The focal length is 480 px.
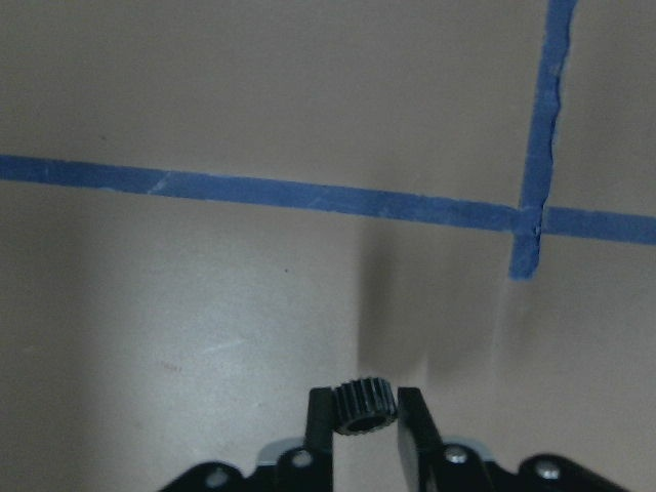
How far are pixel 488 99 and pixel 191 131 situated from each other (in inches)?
4.36

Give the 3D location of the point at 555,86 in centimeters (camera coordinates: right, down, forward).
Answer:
(7.9, -5.6, 16.7)

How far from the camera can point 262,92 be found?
179mm

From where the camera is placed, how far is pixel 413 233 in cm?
17.7

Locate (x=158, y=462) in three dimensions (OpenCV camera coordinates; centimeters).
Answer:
(-7.1, 8.9, 19.6)

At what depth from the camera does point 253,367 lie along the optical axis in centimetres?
18.8

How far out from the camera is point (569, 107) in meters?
0.168

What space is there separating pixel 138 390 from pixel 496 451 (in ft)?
0.470

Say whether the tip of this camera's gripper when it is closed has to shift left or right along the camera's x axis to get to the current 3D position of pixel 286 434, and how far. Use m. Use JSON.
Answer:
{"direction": "left", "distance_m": 0.029}

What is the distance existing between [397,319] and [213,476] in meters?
0.095

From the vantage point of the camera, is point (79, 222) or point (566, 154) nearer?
point (566, 154)

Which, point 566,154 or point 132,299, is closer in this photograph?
point 566,154

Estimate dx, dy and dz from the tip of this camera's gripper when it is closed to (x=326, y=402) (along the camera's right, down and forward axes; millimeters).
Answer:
(-13, -10, -14)

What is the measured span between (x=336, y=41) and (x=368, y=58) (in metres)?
0.013

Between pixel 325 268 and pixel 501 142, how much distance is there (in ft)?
0.258

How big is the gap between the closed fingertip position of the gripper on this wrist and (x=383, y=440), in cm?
3.2

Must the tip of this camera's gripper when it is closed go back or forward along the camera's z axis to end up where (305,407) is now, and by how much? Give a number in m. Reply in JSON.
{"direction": "forward", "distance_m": 0.027}

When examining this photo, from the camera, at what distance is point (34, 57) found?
0.187 metres

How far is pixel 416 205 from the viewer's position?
17.6cm

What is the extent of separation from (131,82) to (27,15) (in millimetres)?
51

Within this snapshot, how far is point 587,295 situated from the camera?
0.566 feet

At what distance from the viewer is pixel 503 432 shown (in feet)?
0.591

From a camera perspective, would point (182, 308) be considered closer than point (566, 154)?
No

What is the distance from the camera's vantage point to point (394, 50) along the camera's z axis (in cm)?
17.2

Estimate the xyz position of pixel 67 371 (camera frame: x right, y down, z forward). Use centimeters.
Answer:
(-10.9, 5.2, 19.7)
